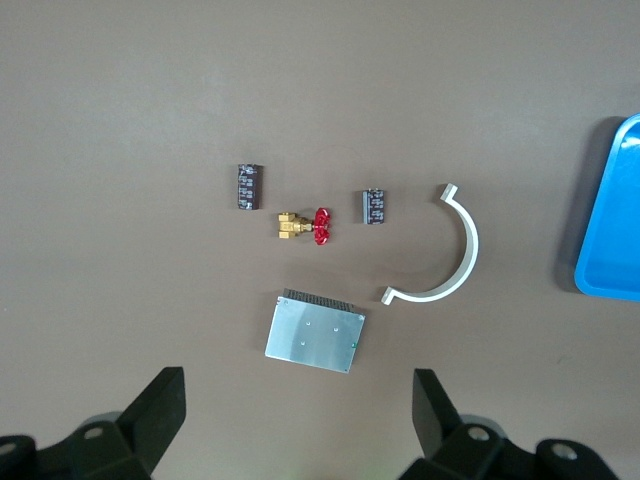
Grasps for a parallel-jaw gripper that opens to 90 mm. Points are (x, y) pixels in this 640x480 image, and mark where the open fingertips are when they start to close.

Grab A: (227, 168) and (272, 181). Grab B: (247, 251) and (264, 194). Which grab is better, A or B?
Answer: A

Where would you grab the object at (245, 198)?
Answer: [[233, 186], [265, 187]]

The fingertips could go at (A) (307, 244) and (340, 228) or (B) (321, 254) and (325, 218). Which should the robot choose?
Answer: A

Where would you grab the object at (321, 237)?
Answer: [[318, 254], [320, 194]]

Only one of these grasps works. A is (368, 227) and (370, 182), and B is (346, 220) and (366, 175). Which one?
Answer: A

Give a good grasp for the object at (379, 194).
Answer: [[355, 205], [388, 205]]

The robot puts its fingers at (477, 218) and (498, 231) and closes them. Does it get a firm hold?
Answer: No

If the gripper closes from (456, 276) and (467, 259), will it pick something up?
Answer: No

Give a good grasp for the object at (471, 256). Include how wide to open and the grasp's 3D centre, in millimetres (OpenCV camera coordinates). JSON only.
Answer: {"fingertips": [[452, 246], [484, 248]], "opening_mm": 50, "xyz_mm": [217, 5, 577]}

